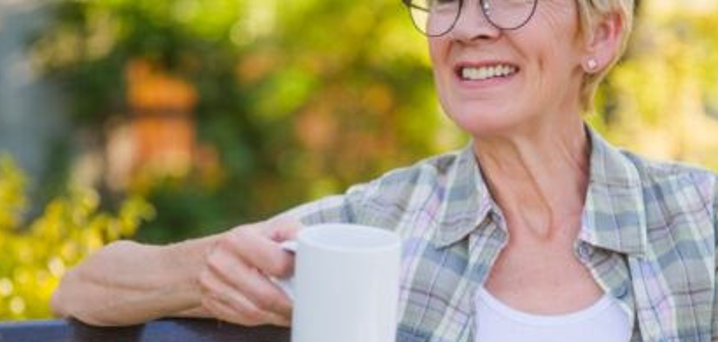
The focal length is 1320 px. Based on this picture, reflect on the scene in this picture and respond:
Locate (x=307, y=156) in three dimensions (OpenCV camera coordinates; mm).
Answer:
(-443, -119, 11377)

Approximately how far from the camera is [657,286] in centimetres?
213

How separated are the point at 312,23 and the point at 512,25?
8.03 metres

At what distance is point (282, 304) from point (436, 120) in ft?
26.1

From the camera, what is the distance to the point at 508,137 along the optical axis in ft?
7.35

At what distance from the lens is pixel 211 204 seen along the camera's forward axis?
35.3ft

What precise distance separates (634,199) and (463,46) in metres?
0.39

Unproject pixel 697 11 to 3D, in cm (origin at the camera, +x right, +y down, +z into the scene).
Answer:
(205, -96, 806)

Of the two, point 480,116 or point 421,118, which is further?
point 421,118

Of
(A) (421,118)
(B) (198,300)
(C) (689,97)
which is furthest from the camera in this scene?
(A) (421,118)

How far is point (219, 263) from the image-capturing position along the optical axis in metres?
1.98

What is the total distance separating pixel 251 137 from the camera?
37.6ft

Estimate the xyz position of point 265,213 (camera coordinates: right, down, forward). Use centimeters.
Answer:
(-80, 36, 1131)

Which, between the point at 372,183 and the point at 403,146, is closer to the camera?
the point at 372,183

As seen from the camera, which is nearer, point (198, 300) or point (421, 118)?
point (198, 300)

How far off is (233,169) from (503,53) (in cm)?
907

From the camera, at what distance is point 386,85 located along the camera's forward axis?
10801 millimetres

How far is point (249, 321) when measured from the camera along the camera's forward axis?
2134mm

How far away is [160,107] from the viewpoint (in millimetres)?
11665

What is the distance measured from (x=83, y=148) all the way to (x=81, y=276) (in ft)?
32.0

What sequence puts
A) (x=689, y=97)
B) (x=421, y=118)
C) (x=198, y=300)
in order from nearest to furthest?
(x=198, y=300)
(x=689, y=97)
(x=421, y=118)

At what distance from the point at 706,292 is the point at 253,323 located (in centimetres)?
74

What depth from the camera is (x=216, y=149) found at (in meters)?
11.4
